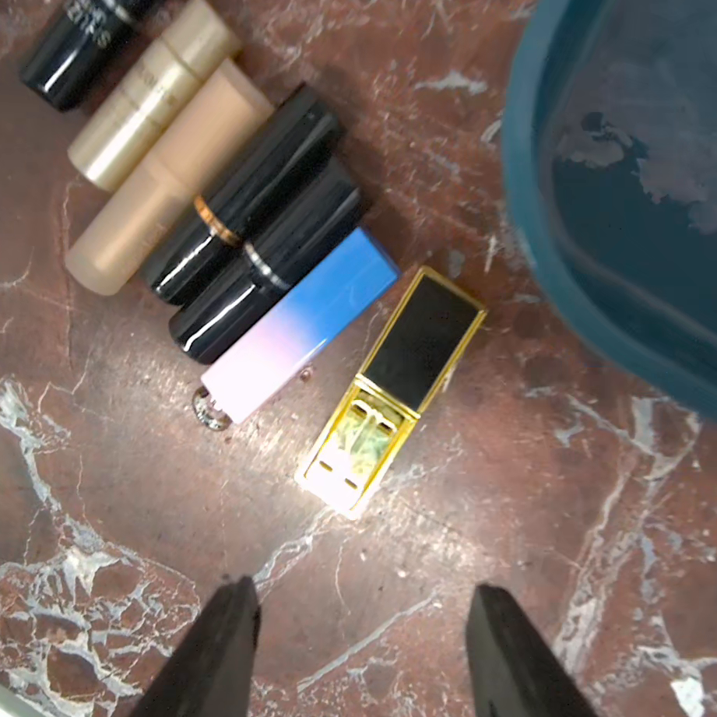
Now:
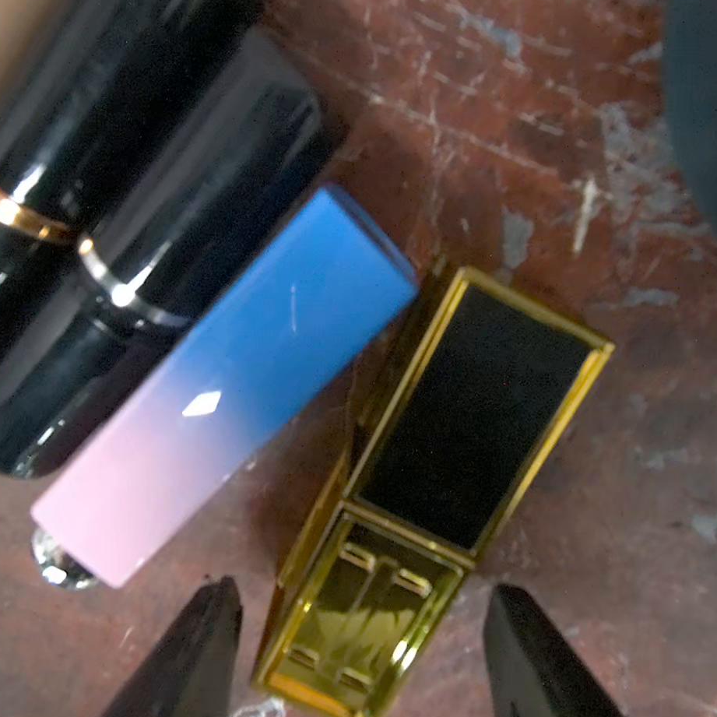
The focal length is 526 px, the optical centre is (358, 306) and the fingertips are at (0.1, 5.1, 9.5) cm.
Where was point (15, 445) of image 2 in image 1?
[198, 344]
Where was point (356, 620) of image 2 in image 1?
[356, 443]
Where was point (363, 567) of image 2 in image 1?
[362, 414]
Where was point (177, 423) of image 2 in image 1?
[279, 335]
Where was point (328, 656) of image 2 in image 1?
[340, 465]
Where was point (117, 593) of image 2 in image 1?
[228, 448]
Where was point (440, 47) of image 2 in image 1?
[420, 168]
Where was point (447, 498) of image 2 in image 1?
[406, 380]
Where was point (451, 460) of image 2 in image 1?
[409, 360]
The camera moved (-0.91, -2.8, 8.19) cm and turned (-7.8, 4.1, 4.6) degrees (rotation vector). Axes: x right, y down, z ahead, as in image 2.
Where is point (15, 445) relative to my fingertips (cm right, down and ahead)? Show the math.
In image 1: (198, 344)
Lens distortion: small
Without the rotation = (198, 344) rotated by (7.8, -4.1, -4.6) degrees = (157, 287)
Disparity in y = 287 − 445 = -158 px
Pixels from centre = 287 − 306 = -19 px
Depth = (focal length × move down − pixels from centre × move ahead) / disparity = (526 × (-2.8) − (-19) × 8.19) / (-158) = (-1472.8 − (-155.61)) / (-158) = -1317.19 / (-158) = 8.3 cm
Right of the camera ≈ -5.4 cm
Down from the camera ≈ 2.0 cm
From the fingertips = (right, down, depth) − fingertips = (-5.4, 2.0, 8.3) − (0.1, 5.1, 9.5) = (-5.5, -3.1, -1.2) cm
Between the fingers? no
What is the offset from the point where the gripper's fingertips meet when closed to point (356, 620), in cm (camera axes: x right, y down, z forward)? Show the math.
In image 1: (356, 443)
Lens distortion: small
Without the rotation = (356, 443) rotated by (7.8, -4.1, -4.6) degrees = (327, 370)
Disparity in y = 370 − 620 = -250 px
Pixels from centre = 370 − 306 = 64 px
Depth = (focal length × move down − pixels from centre × move ahead) / disparity = (526 × (-2.8) − 64 × 8.19) / (-250) = (-1472.8 − 524.16) / (-250) = -1996.96 / (-250) = 8.0 cm
Right of the camera ≈ 0.0 cm
Down from the camera ≈ 4.4 cm
From the fingertips = (right, down, depth) − fingertips = (0.0, 4.4, 8.0) − (0.1, 5.1, 9.5) = (-0.1, -0.7, -1.5) cm
Between the fingers? maybe
